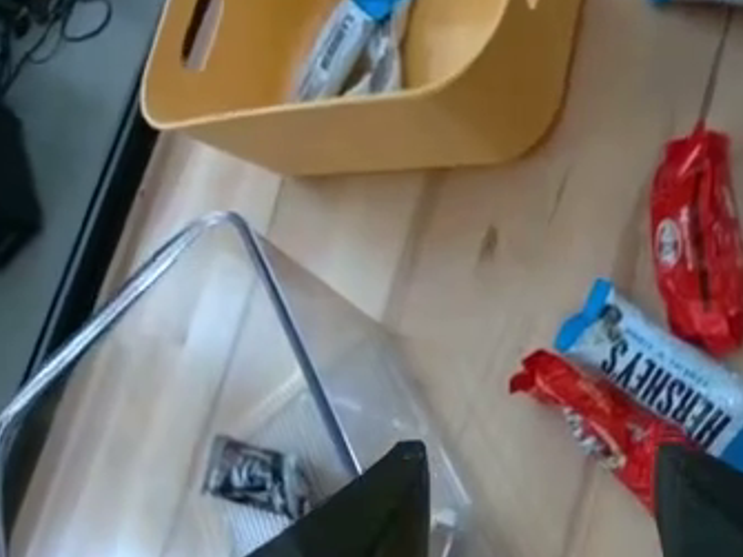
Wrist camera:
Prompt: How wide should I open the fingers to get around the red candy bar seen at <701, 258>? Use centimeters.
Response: 3.1

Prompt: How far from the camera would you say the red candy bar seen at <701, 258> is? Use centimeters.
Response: 25.9

